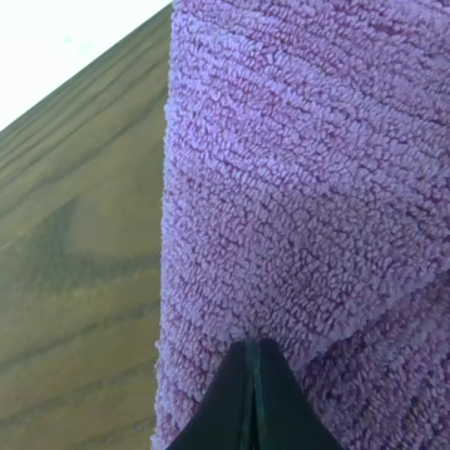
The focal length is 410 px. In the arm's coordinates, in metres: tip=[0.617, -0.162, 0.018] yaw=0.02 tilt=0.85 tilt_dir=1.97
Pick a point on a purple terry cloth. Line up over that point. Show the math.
Purple terry cloth: pixel (386, 122)
Going straight down, the gripper lands at: (274, 371)
Gap right in the picture ≈ 0.037 m
Gap up in the picture ≈ 0.054 m
Picture right, in the arm's axes = (cos(yaw), sin(yaw)) = (cos(0.02), sin(0.02)) = (1.000, 0.020)
Picture up, in the arm's axes = (-sin(yaw), cos(yaw)) = (-0.020, 1.000)
Move = gap right · picture right + gap up · picture up = 0.037 · (1.000, 0.020) + 0.054 · (-0.020, 1.000) = (0.036, 0.055) m
Target = tip + move = (0.617, -0.162) + (0.036, 0.055) = (0.653, -0.107) m
Length of the move = √(0.036² + 0.055²) = 0.066 m
Already lined up (within 0.02 m)? 0.066 ≥ 0.02, so no
